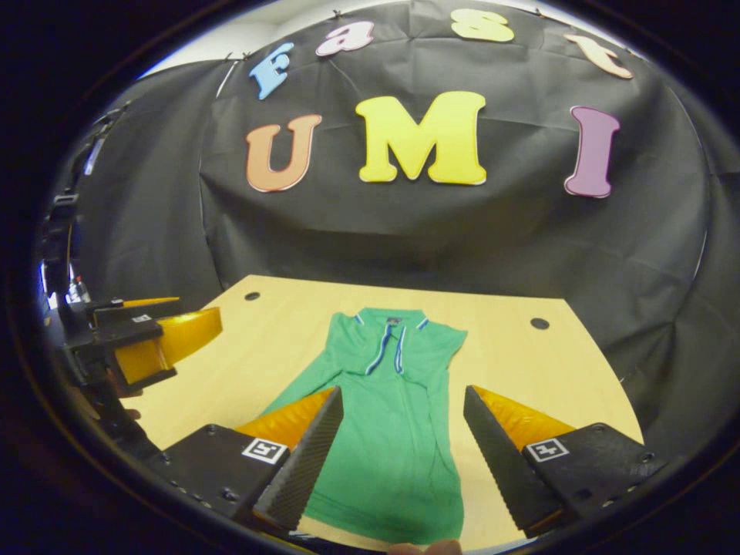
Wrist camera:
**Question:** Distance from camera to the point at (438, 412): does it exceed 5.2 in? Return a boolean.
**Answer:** true

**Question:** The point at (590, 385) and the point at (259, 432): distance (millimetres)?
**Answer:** approximately 550 mm

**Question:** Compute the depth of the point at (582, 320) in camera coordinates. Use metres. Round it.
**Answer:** approximately 0.54 m

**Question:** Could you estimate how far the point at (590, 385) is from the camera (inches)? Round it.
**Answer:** approximately 12 in

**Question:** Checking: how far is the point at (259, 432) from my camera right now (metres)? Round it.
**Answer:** approximately 0.08 m

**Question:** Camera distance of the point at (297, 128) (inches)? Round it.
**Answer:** approximately 25 in

